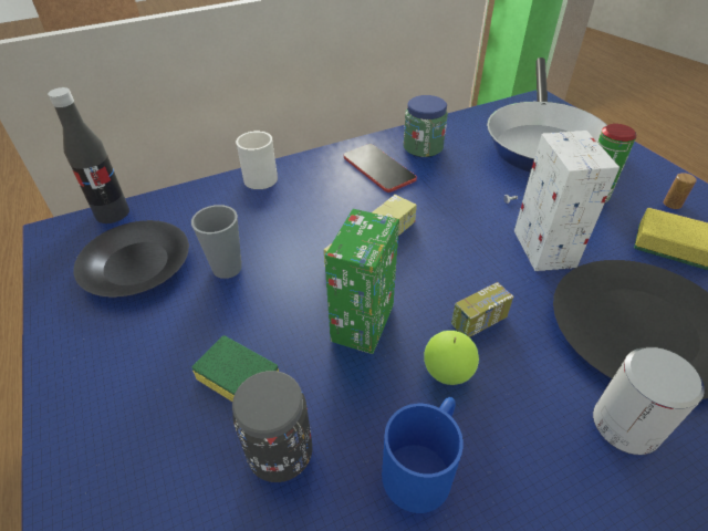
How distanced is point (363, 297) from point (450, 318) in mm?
178

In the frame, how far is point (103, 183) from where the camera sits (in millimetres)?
826

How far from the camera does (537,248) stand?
0.77m

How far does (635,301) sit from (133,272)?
76.2cm

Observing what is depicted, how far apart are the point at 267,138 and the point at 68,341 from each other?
19.06 inches

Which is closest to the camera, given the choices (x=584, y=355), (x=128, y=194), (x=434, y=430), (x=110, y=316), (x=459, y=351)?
(x=434, y=430)

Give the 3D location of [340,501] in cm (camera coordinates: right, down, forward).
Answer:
(-1.5, 25.4, 53.5)

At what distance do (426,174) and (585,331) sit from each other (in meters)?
0.43

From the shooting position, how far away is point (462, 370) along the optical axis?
1.965ft

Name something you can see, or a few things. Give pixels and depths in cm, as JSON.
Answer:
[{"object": "box", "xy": [361, 279], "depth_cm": 57.7}, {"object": "bottle", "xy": [89, 162], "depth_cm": 79.2}, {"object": "plate", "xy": [131, 258], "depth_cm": 80.6}]

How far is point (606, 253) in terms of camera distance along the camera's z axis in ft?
2.65

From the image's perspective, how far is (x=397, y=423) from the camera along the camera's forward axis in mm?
524

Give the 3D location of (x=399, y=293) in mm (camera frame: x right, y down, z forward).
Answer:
(69, 42, 750)

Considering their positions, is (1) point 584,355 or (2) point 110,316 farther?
(2) point 110,316

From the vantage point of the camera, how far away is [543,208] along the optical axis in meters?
0.73

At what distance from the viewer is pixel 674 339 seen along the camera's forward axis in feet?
2.24

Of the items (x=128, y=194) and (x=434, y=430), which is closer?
(x=434, y=430)

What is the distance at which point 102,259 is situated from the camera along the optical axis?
2.626 ft
